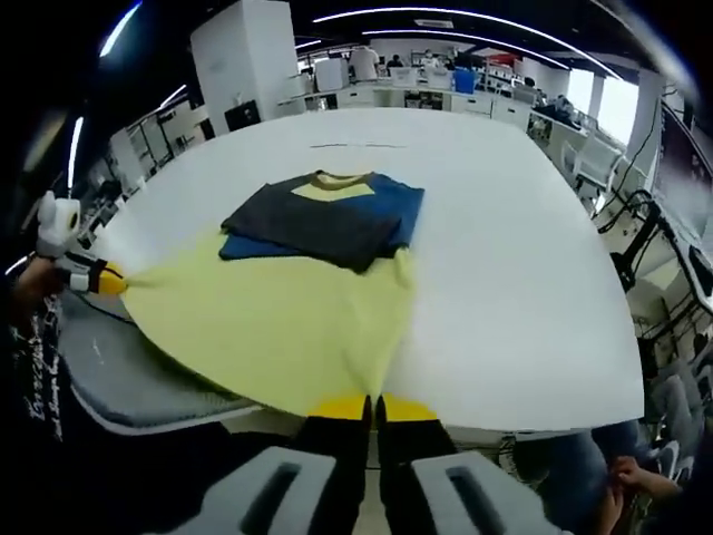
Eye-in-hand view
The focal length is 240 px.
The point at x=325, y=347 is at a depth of 197 mm.
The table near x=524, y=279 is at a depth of 249 mm.
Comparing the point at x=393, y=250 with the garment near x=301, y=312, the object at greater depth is the point at x=393, y=250.
